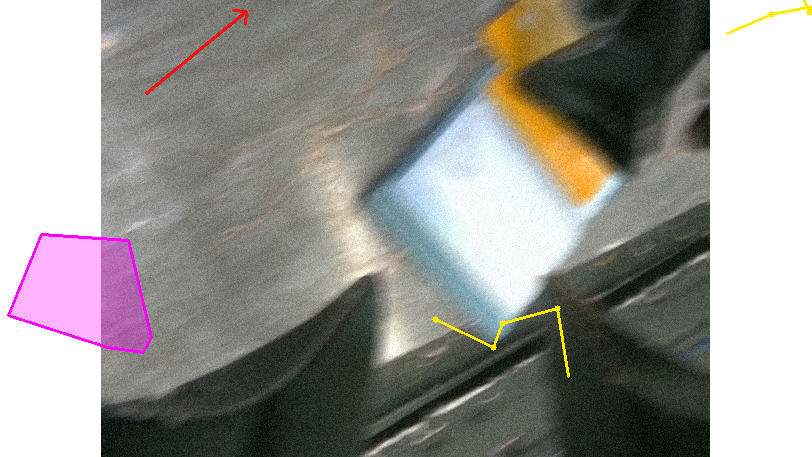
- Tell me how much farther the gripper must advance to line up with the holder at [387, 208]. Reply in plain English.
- Along the gripper's pointing direction, the holder at [387, 208] lies ahead of the fingertips by 77 mm.
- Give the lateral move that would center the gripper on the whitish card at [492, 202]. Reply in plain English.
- The lateral move that lines the hand up with the whitish card at [492, 202] is 14 mm right.
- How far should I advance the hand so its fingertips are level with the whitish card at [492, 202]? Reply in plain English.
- The gripper's remaining advance to be level with the whitish card at [492, 202] is 96 mm.
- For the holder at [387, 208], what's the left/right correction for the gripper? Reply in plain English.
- The lateral offset of the holder at [387, 208] from the gripper fingertips is 34 mm left.
